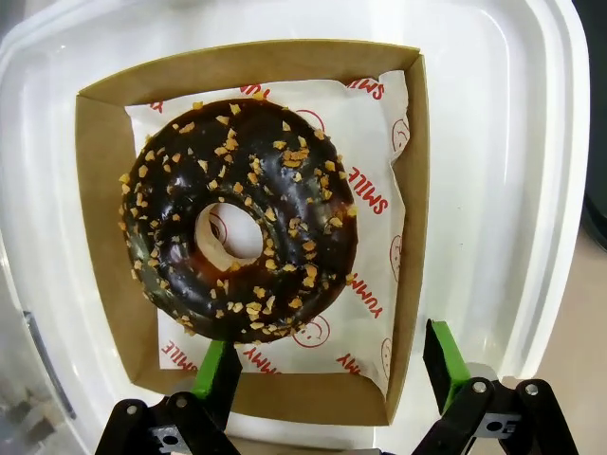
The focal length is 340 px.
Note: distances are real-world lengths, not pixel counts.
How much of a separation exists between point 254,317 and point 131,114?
0.103m

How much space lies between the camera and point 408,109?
0.104m

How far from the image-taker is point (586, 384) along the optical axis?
5.96 inches

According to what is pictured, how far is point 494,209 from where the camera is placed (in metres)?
0.127

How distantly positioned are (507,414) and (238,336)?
9.6 centimetres

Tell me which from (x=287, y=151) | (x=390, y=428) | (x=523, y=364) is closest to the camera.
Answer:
(x=287, y=151)

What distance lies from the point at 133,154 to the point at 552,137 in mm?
171

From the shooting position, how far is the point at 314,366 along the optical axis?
0.159 metres

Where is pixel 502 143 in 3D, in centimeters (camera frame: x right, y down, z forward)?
(7.7, -4.1, 11.8)

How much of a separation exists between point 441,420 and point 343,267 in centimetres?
5.8

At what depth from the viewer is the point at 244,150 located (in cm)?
10.3

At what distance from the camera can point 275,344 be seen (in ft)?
0.522

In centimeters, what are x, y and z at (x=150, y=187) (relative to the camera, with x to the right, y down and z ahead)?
(-5.6, -2.0, 11.0)

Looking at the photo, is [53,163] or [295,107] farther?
[53,163]

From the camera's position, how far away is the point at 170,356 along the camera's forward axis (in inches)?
6.22

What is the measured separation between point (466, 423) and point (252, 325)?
0.076 metres

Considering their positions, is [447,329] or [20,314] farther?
[20,314]

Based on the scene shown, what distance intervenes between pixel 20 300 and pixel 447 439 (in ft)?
0.843

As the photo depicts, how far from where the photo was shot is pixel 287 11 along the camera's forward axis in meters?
0.114

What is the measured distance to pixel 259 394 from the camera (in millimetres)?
150

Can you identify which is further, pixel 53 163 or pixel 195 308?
pixel 53 163

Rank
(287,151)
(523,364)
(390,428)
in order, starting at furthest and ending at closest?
(390,428)
(523,364)
(287,151)

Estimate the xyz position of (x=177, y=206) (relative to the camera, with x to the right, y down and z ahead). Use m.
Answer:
(-0.046, -0.013, 0.111)
